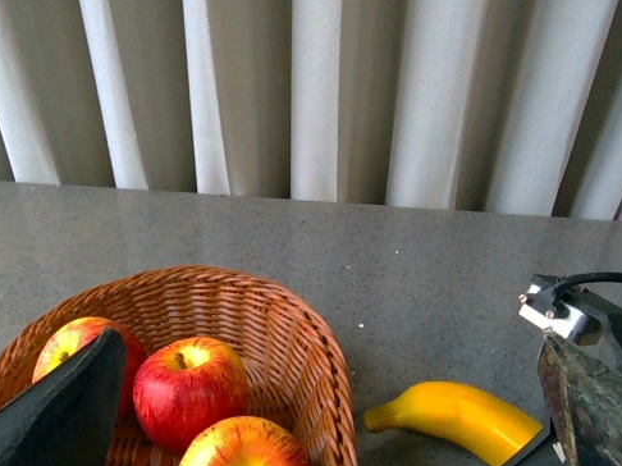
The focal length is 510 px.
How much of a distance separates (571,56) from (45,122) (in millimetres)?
648

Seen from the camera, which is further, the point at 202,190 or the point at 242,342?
the point at 202,190

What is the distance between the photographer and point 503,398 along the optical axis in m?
0.409

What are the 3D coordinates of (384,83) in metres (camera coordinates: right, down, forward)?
(0.091, -0.185, 0.645)

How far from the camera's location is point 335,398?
1.023ft

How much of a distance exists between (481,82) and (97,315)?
49.0 centimetres

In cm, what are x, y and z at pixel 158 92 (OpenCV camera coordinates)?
(-19.8, -18.1, 65.0)

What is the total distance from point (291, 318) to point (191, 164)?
1.342ft

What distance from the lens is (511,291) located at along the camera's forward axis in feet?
1.752

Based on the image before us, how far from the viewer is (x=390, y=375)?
426mm

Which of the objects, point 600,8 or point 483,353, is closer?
point 483,353

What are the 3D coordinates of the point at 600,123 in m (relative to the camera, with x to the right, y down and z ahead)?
(0.353, -0.133, 0.643)

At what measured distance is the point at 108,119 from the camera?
64.9cm

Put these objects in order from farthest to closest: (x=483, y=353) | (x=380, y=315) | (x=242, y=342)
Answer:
1. (x=380, y=315)
2. (x=483, y=353)
3. (x=242, y=342)

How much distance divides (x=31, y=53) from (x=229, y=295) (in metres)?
0.447

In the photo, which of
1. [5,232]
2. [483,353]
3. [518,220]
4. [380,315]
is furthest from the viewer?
[518,220]

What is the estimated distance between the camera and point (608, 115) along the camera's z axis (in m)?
0.634

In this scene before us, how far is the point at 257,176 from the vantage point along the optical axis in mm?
699

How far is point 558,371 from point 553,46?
58.0cm

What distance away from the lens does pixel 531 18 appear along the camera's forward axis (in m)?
0.586

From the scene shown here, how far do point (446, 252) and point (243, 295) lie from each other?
280 mm

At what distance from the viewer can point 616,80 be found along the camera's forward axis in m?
0.613

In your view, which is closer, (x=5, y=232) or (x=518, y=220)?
(x=5, y=232)
